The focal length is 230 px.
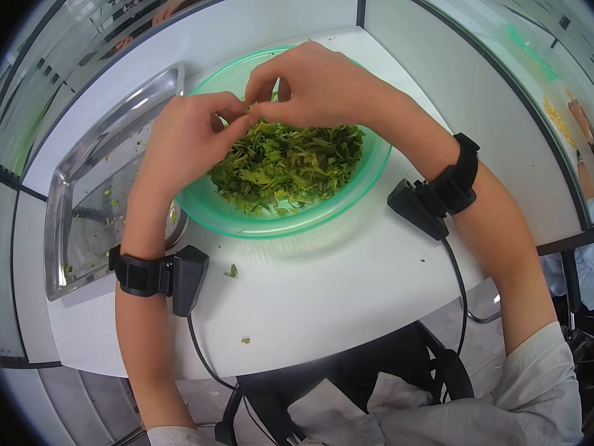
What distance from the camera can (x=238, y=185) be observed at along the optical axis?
0.25m

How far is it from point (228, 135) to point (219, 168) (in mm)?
53

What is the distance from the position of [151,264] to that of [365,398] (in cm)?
38.9

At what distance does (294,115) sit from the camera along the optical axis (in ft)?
0.55

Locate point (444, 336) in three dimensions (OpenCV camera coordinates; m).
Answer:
(0.625, 0.501, 0.742)

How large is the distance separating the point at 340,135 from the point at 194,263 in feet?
0.64

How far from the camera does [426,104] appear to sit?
259 mm

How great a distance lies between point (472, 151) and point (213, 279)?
29.0cm

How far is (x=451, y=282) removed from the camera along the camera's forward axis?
0.681ft

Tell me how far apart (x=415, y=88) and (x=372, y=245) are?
0.25 meters

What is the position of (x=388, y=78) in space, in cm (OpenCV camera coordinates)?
(13.7, -22.2, 27.7)

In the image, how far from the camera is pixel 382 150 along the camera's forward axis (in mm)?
176

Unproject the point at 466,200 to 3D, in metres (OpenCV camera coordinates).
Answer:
(0.133, -0.017, 0.143)

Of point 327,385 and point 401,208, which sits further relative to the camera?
point 327,385

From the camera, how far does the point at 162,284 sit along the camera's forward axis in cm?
18.7

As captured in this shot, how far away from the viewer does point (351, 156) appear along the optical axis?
22.2 centimetres

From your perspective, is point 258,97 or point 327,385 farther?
point 327,385

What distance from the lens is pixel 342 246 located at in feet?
0.78

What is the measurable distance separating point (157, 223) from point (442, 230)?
10.51 inches

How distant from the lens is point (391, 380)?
11.73 inches
